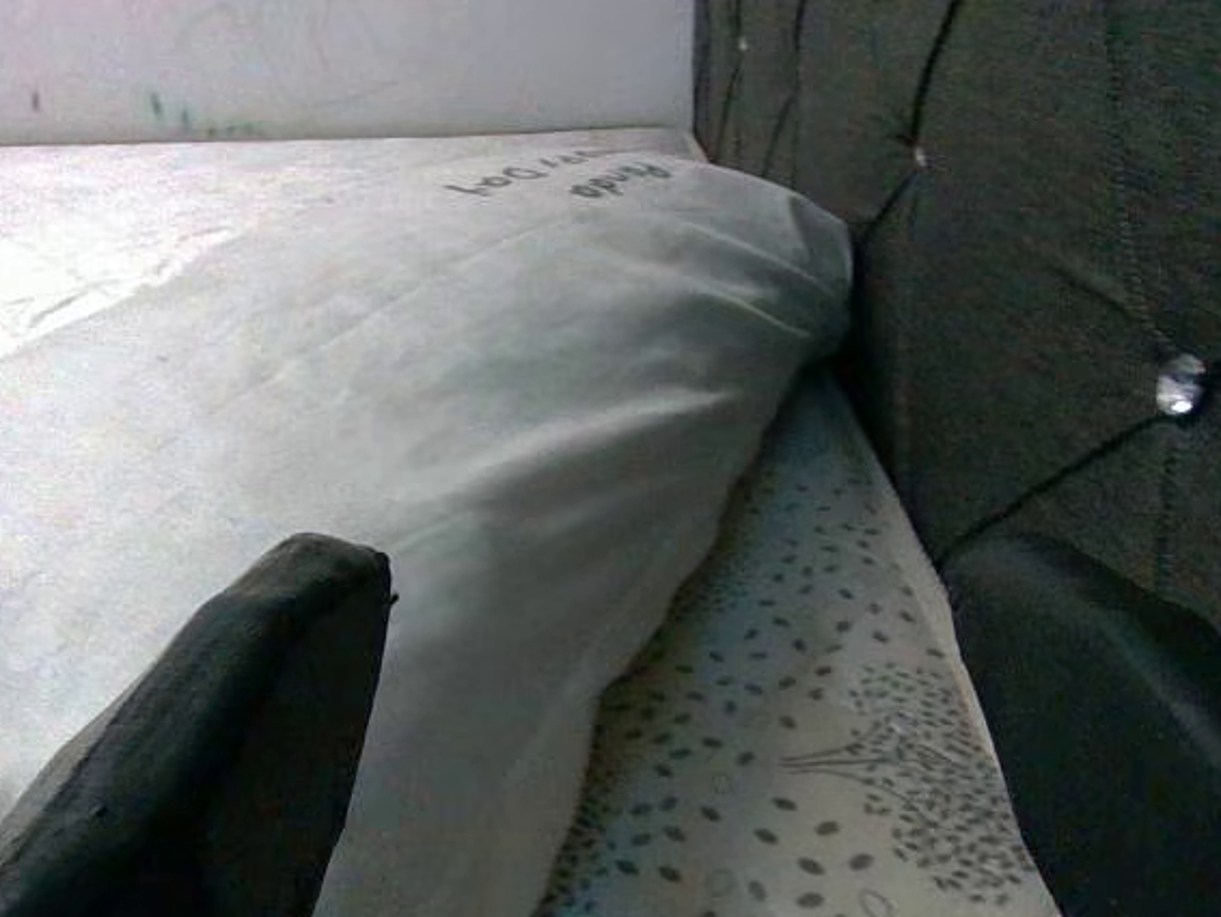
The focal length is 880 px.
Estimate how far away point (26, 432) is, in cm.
25.9
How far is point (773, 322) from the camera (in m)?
0.41
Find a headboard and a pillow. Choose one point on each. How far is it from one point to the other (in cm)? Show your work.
Headboard: at (1060, 178), depth: about 29.8 cm
Pillow: at (508, 367), depth: about 29.2 cm
Gap in the image plane: about 19.8 cm
Depth gap = 29.8 - 29.2 = 0.6 cm
Total distance = sqrt(gap in the image plane^2 + depth gap^2) = sqrt(19.8^2 + 0.6^2) = 19.8 cm
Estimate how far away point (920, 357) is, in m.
0.42
